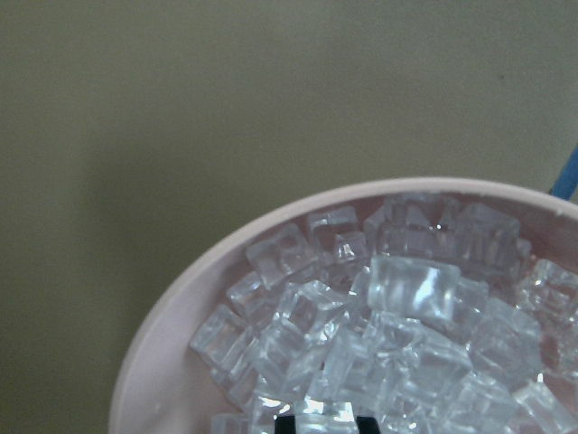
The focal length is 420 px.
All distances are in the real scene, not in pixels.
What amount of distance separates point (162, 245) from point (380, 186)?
15.3 centimetres

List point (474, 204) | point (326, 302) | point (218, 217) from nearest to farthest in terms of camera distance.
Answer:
point (474, 204) < point (326, 302) < point (218, 217)

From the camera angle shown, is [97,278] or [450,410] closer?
[450,410]

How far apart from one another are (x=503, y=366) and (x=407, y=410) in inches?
1.65

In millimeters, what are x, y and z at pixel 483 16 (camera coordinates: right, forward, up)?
(87, 187, 89)

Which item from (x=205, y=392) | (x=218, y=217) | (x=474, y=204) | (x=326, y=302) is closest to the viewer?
(x=474, y=204)

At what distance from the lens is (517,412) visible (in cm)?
16.6

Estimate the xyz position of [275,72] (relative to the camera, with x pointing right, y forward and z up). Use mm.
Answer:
(-7, 201, 69)

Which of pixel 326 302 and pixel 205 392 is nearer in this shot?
pixel 326 302

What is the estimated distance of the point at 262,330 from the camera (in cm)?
18.1

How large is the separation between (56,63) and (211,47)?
0.081 meters

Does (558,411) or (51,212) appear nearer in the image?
(558,411)

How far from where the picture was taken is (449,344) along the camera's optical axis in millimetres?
164

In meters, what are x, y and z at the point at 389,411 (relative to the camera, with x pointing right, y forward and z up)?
(0.040, 0.167, -0.079)

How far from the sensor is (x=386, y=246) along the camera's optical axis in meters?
0.166

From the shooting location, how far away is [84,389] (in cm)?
25.7

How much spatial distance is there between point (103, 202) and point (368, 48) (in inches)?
6.21

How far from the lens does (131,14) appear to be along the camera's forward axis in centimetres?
20.1

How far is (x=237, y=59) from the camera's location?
0.661 ft

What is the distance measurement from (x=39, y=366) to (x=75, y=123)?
15.2 centimetres

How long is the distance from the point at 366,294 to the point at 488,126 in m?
0.102

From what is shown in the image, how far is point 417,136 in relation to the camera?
203 millimetres

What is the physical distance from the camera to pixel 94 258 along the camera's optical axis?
0.768 ft
